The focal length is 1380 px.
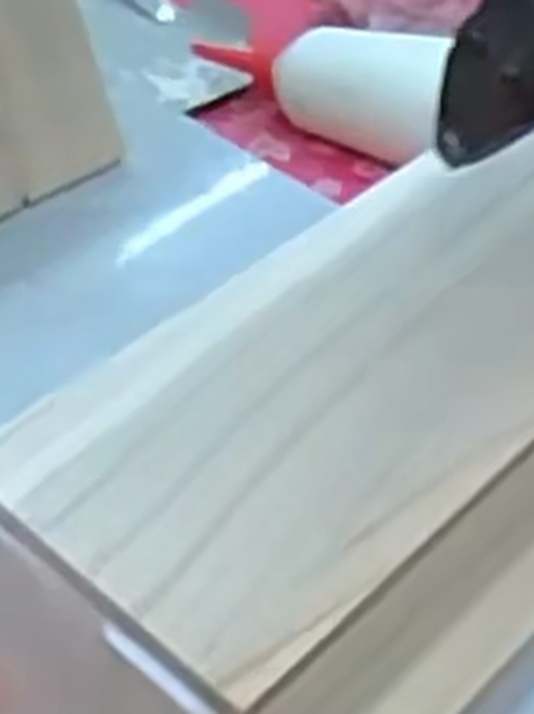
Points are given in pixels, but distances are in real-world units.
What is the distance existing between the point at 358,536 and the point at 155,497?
4.5 cm

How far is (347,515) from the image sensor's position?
30.7 cm

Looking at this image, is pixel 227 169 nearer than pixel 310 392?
No

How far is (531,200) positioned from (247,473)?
135 mm

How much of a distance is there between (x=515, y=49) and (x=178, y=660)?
0.150 m

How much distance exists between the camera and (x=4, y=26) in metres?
0.564

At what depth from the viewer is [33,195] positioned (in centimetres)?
58.1

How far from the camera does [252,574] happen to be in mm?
294

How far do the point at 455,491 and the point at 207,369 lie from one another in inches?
2.61

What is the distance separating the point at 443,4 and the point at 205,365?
1.333ft

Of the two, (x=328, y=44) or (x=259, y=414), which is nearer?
(x=259, y=414)

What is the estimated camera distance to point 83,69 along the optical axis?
591 mm

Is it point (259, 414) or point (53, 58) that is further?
point (53, 58)

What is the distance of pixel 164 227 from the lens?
0.583 m

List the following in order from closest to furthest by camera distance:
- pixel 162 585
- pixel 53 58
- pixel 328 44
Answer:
pixel 162 585, pixel 53 58, pixel 328 44

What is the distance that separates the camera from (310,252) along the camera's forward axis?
0.370 m

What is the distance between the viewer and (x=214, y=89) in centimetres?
69.8

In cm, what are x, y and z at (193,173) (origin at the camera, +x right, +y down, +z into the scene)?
(-3.3, -8.1, 60.7)

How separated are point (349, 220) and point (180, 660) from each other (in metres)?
0.148

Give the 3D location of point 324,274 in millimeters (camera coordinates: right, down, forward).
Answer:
(15, -22, 363)

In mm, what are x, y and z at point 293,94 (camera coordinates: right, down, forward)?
(13, -125, 651)

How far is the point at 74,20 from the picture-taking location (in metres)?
0.588

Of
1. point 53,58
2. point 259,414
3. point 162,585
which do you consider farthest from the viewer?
point 53,58
